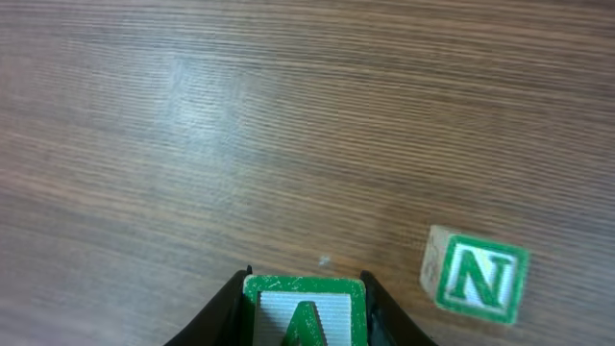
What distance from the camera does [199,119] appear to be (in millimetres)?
179

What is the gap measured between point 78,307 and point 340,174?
0.18 m

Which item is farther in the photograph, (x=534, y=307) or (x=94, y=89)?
(x=94, y=89)

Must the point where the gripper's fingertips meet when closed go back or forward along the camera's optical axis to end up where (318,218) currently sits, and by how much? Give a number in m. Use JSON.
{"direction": "forward", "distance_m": 0.069}

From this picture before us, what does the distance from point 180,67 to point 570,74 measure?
0.20 meters

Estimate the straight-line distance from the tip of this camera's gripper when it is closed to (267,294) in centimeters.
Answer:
2.0

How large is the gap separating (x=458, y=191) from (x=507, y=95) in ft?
0.17

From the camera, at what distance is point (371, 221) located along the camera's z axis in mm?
159

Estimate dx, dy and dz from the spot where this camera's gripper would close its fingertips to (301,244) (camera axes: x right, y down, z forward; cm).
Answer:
(-0.2, 0.4, 7.0)

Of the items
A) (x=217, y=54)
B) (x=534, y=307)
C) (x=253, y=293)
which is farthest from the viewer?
(x=217, y=54)

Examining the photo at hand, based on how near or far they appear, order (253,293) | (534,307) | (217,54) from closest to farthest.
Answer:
(253,293) < (534,307) < (217,54)

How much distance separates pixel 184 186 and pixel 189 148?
2.2 centimetres

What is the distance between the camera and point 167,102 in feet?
0.60

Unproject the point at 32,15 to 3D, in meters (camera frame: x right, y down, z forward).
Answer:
(-0.178, -0.102, 0.202)

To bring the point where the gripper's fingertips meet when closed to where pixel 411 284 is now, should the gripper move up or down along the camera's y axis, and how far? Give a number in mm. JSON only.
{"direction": "down", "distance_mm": 21}

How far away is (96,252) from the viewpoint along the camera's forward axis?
7.32 inches

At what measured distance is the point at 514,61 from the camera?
0.15m

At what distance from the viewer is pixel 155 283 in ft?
0.59

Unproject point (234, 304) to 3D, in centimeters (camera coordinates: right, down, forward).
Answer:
(-1.6, 3.1, 7.2)

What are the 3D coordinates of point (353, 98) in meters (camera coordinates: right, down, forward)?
(0.025, -0.039, 0.164)

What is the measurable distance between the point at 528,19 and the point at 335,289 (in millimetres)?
163

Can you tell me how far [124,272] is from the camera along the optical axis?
0.18 m

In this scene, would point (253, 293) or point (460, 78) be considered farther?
point (460, 78)

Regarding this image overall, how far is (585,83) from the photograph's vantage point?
0.479ft

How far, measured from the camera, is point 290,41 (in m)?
0.17

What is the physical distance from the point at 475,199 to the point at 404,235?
0.04 metres

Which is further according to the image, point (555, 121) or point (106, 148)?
point (106, 148)
